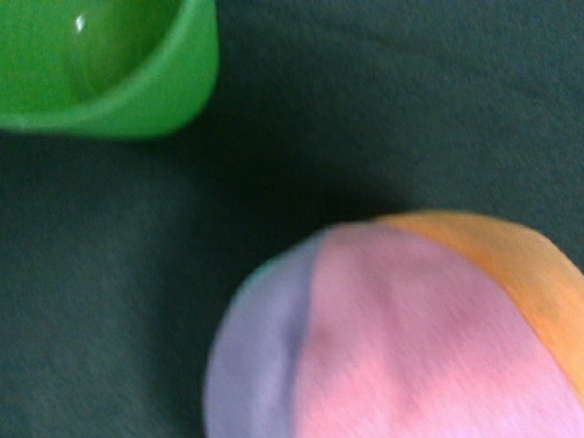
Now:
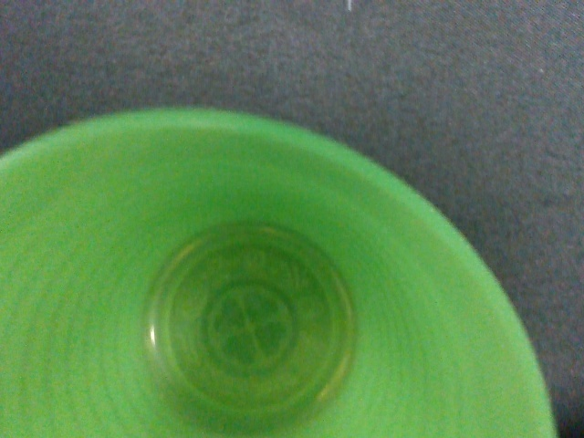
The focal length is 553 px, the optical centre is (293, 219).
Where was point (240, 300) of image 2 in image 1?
[139, 43]
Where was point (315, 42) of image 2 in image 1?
out of view
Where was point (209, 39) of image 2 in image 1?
out of view
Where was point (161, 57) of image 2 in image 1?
out of view
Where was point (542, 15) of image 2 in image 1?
out of view
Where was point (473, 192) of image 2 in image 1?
[317, 19]
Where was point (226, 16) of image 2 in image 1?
out of view
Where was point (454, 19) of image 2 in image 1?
out of view
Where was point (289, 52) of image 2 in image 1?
out of view
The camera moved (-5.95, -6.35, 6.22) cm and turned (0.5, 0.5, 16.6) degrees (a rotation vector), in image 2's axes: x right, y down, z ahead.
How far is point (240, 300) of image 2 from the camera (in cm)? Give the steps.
Match in image 1: (139, 43)
Lens distortion: small
Without the rotation = (139, 43) rotated by (-0.5, -0.5, -16.6) degrees = (91, 100)
Shift in y = 100 - 300 = -200 px
Pixels from centre = 100 - 219 = -119 px
Depth = (focal length · move down - pixels from centre · move ahead) / shift = (553 · (-6.35) - (-119) · 6.22) / (-200) = (-3511.55 - (-740.18)) / (-200) = -2771.37 / (-200) = 13.9 cm
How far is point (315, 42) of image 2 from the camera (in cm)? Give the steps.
Match in image 1: out of view, so can't triangulate
Estimated depth ≈ 14.2 cm
